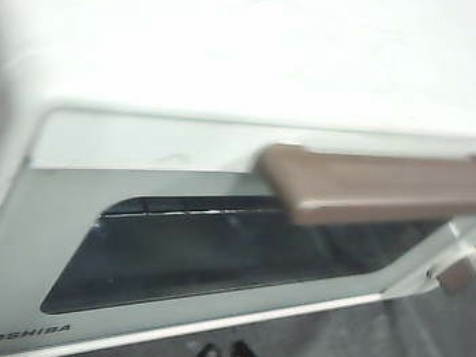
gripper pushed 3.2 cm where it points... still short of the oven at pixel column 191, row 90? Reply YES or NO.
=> YES
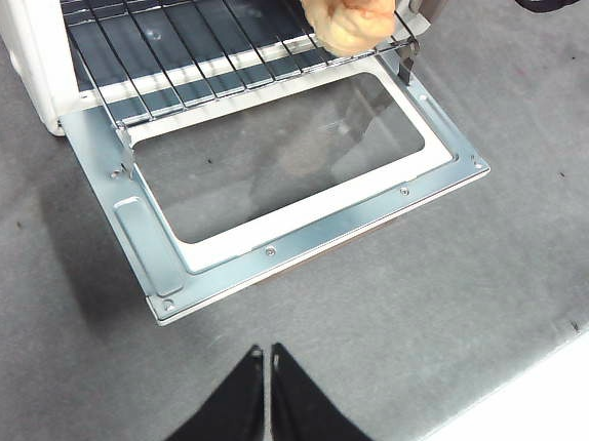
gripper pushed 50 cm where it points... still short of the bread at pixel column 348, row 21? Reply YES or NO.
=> NO
